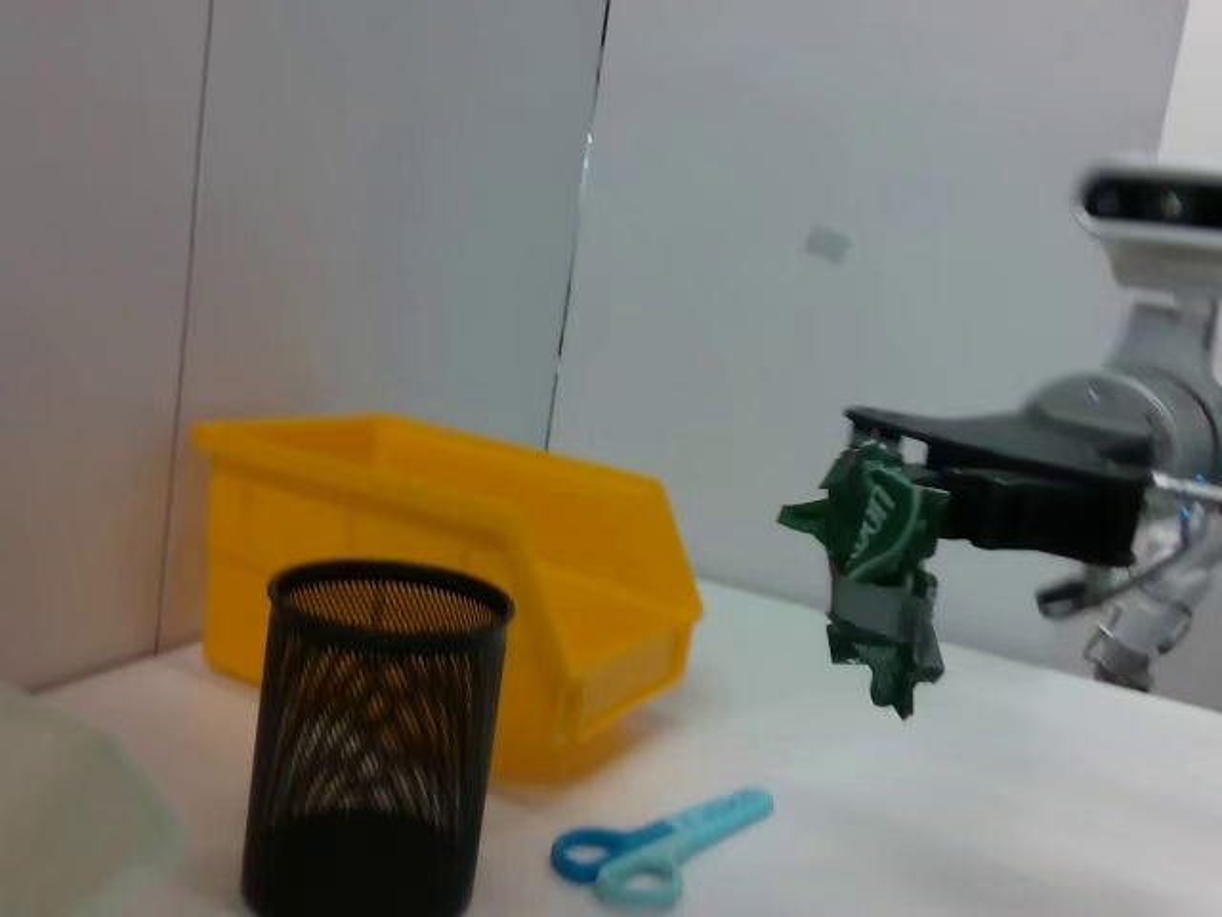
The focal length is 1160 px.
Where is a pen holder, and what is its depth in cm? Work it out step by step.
Location: (377, 736)
Endpoints: (256, 732), (492, 754)
Size in the image = sqrt((492 - 256)^2 + (754 - 732)^2) = 237 px
True size: about 7.7 cm
Distance = focal length * true size / size in the image = 1160 * 7.7 / 237 = 37.7 cm
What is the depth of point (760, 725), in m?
0.620
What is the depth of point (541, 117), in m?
0.842
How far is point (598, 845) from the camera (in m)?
0.458
